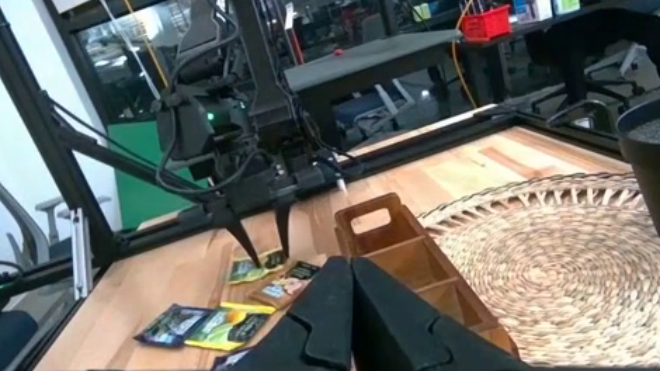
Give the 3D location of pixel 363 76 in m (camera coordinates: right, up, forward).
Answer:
(0.076, 0.253, 1.072)

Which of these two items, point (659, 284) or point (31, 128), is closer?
point (659, 284)

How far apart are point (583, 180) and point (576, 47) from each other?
94.48 inches

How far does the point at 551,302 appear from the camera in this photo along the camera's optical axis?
13.69 inches

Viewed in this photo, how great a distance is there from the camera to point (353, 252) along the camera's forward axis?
43.8cm

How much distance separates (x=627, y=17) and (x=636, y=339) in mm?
2751

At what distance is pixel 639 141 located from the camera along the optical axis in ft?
1.10

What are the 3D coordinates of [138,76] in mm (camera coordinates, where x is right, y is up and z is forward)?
(-1692, 958, 3966)

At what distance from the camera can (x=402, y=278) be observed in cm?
40.3

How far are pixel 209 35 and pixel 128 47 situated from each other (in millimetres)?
3852

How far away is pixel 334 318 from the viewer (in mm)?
73

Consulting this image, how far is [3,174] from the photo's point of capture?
2535 millimetres

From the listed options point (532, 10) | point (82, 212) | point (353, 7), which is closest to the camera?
point (82, 212)

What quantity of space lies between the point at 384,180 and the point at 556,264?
0.36m

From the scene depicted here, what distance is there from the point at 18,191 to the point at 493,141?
2.81m

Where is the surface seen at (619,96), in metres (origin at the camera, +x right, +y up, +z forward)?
(1.907, 0.585, 3.062)

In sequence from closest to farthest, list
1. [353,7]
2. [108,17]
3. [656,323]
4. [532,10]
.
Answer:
[656,323] → [532,10] → [353,7] → [108,17]

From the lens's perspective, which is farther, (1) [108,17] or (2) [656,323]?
(1) [108,17]

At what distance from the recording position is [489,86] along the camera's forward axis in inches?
115.63

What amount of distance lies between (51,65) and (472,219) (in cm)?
355.6

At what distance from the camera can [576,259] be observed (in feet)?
1.27

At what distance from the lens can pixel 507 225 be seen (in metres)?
0.47

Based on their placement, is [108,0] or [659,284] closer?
[659,284]
